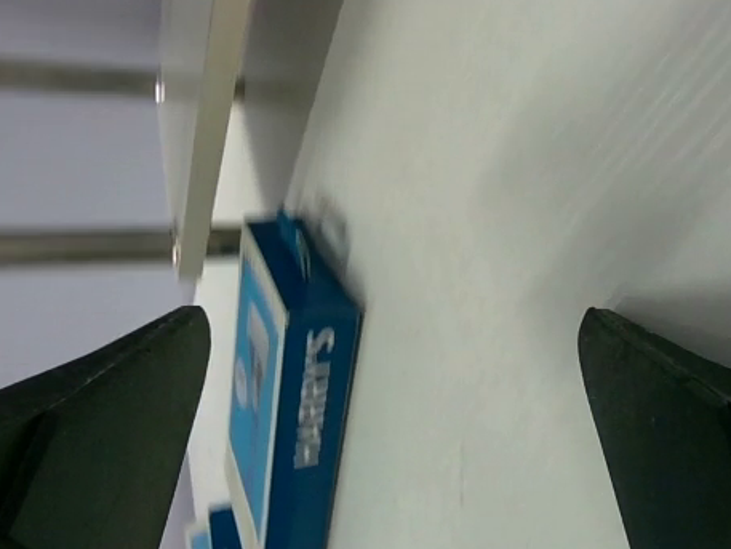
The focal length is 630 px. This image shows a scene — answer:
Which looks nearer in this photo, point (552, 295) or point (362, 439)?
point (552, 295)

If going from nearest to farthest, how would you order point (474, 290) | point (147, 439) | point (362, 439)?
point (147, 439) → point (474, 290) → point (362, 439)

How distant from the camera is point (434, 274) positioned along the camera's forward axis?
21.7 centimetres

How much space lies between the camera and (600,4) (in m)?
0.138

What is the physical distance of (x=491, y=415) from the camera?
7.44 inches

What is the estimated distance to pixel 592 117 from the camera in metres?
0.143

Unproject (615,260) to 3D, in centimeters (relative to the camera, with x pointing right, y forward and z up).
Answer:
(5.6, 14.0, 0.3)

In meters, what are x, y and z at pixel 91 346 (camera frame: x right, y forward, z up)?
(-0.372, 0.880, -0.097)

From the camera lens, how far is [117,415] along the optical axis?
0.348 ft

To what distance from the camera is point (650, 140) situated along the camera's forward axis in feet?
0.420

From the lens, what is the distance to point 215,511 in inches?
20.40

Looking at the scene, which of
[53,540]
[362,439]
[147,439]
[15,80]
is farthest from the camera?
[15,80]

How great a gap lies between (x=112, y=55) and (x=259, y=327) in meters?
0.325

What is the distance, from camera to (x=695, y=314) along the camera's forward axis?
0.121 meters

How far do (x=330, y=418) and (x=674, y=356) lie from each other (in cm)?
21.7

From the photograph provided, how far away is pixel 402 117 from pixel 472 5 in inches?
2.24

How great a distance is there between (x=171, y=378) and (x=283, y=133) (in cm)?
27.4

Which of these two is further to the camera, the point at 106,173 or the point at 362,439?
the point at 106,173

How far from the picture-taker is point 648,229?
0.427 ft

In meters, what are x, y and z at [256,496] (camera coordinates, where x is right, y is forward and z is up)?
(-0.056, 0.335, -0.114)

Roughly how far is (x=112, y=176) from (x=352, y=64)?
1.405 ft

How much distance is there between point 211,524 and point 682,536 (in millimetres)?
478

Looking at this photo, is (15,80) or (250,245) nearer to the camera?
(250,245)
